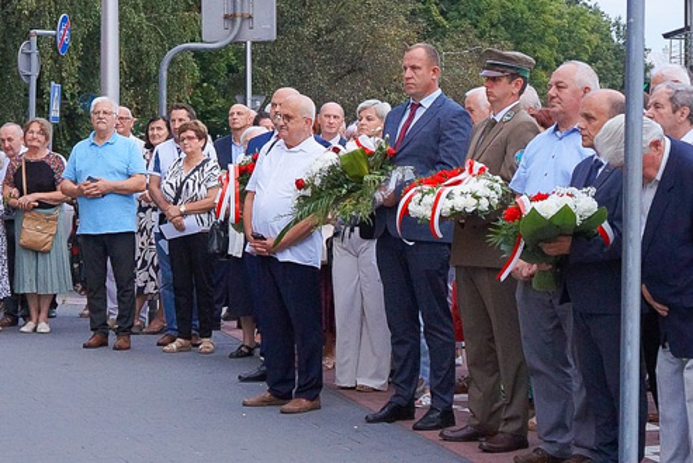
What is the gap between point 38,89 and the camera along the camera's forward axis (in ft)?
90.1

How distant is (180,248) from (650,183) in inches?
280

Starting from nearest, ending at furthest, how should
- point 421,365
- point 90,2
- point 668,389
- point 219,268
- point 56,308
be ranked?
point 668,389
point 421,365
point 219,268
point 56,308
point 90,2

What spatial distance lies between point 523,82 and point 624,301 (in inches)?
134

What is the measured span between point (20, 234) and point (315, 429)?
617 cm

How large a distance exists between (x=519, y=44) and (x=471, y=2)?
613cm

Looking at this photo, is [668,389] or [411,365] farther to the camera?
[411,365]

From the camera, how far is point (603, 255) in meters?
7.71

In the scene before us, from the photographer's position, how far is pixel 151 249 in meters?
15.0

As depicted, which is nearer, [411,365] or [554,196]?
[554,196]

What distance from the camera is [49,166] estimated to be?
1532 cm

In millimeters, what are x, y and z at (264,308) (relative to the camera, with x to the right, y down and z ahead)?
(-556, 527, 10715)

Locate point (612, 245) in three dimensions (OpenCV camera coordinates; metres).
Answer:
(1.29, 0.07, 7.67)

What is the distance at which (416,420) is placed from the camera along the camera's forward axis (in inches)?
405

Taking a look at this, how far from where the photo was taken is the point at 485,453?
909 cm

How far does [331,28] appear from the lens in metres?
49.2

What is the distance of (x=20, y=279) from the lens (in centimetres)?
1526

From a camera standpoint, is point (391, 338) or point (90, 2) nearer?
point (391, 338)

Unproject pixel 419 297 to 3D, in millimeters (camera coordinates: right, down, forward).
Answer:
(458, 415, 9910)

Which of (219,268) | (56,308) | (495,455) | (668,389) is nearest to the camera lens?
(668,389)

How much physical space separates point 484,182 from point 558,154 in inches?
17.2

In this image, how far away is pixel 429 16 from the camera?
63810 mm

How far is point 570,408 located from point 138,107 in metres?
21.3
